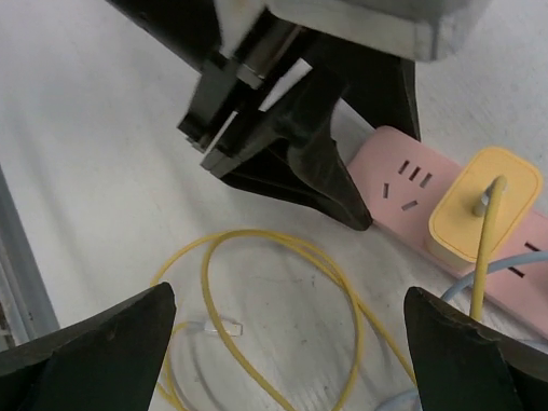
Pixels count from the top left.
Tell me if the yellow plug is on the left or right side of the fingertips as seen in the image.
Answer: right
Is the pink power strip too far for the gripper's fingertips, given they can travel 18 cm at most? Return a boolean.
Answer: False
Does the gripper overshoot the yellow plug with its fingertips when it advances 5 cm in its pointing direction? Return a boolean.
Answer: True
